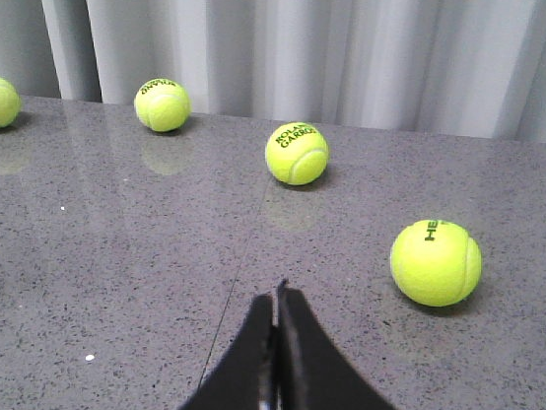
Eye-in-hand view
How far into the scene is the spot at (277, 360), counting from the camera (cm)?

9.0

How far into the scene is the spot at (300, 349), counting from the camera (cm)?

8.7

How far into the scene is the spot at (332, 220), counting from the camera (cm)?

48.0

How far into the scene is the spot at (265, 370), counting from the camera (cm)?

8.2

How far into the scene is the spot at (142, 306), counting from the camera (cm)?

37.7

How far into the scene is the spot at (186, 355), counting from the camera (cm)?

33.9

